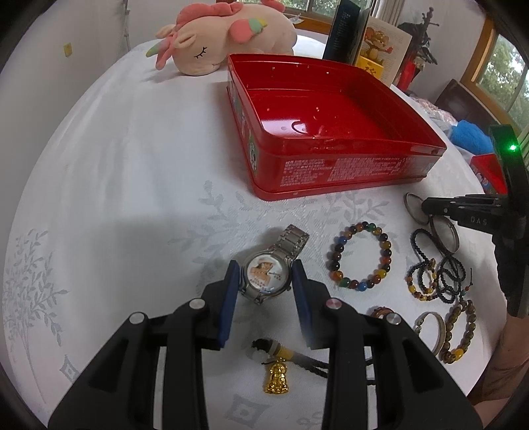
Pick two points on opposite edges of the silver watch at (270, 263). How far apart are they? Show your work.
Physical size ≈ 4.8 cm
Endpoints: (256, 303), (282, 232)
Apparent size = √((282 - 256)² + (303 - 232)²) = 76 px
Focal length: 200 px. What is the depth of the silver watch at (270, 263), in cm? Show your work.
Distance = focal length · physical size / apparent size = 200 · 4.8 / 76 = 12.6 cm
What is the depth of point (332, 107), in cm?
28.9
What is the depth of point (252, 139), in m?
0.154
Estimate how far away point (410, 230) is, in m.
0.180
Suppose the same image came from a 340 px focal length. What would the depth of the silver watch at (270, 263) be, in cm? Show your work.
Distance = focal length · physical size / apparent size = 340 · 4.8 / 76 = 21.5 cm
